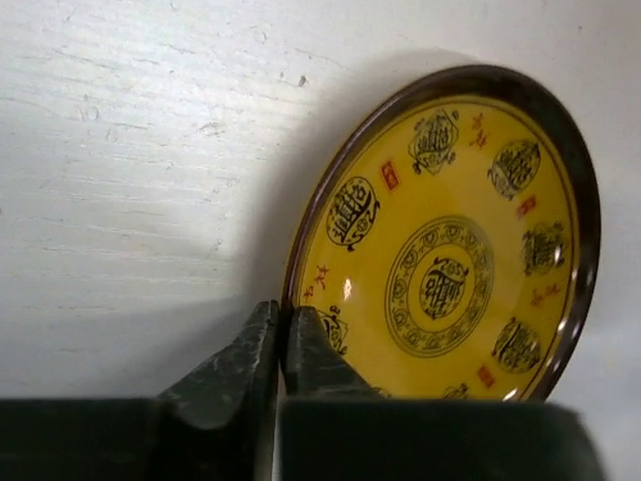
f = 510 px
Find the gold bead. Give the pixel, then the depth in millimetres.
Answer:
There isn't a gold bead in this view.
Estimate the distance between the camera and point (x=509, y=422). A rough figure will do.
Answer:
Estimated at 33 millimeters.
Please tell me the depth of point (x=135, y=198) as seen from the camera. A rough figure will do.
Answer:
Roughly 130 millimeters from the viewpoint.
